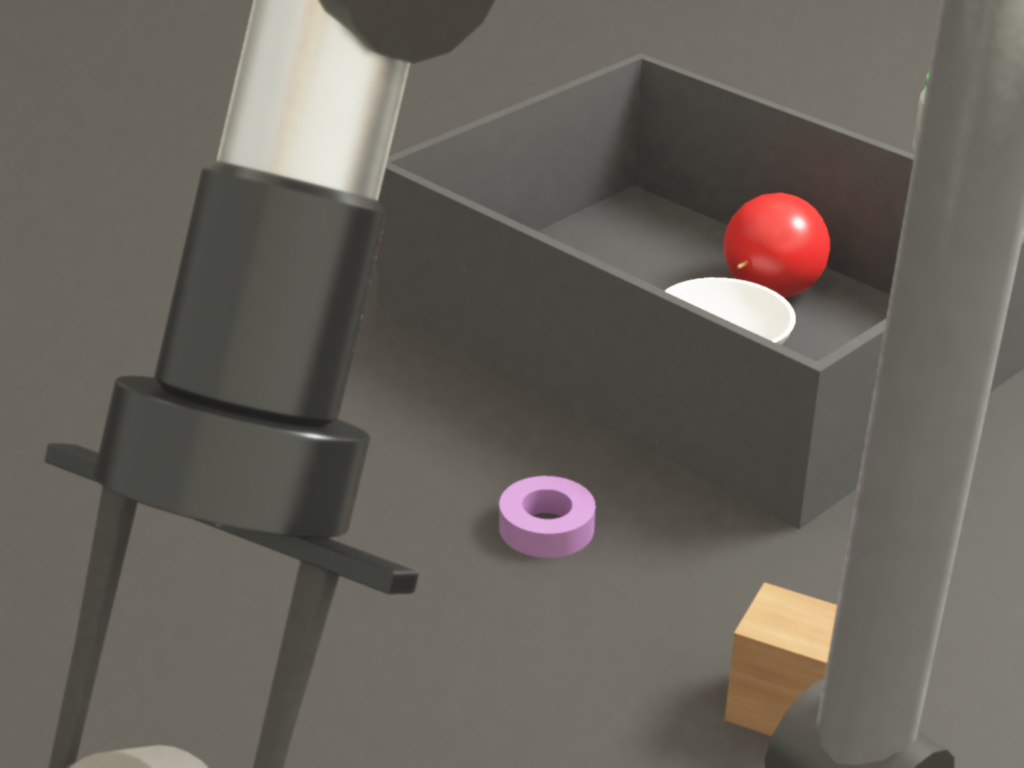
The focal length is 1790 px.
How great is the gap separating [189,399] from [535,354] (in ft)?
2.64

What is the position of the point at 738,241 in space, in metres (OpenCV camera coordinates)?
(0.171, -0.108, 1.351)

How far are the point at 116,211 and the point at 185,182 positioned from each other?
7.4cm

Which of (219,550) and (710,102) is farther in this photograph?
(710,102)

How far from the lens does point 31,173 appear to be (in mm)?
1553

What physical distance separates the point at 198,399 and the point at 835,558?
2.373 feet

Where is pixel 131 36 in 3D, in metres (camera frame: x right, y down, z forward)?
(-0.387, -0.354, 1.818)

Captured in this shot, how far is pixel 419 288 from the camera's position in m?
1.33

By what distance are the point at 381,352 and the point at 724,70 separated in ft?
2.03

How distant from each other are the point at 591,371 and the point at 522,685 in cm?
28.2

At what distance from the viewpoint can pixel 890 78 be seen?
5.777ft

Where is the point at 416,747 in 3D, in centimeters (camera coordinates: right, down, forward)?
(-5.2, 19.8, 97.4)

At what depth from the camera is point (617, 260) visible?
143.3cm

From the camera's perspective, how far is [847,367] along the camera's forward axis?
1103 mm

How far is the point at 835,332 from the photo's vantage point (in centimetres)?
134.5

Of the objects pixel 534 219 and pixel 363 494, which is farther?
pixel 534 219

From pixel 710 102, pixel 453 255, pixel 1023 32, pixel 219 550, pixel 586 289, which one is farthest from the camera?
pixel 710 102

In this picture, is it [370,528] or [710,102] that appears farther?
[710,102]

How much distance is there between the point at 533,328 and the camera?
49.36 inches

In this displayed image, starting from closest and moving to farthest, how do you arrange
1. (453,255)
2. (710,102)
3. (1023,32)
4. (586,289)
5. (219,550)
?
(1023,32), (219,550), (586,289), (453,255), (710,102)

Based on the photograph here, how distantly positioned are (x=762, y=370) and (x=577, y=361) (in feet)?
0.54

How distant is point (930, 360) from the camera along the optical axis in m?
0.67

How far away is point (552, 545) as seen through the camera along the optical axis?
1.11 meters
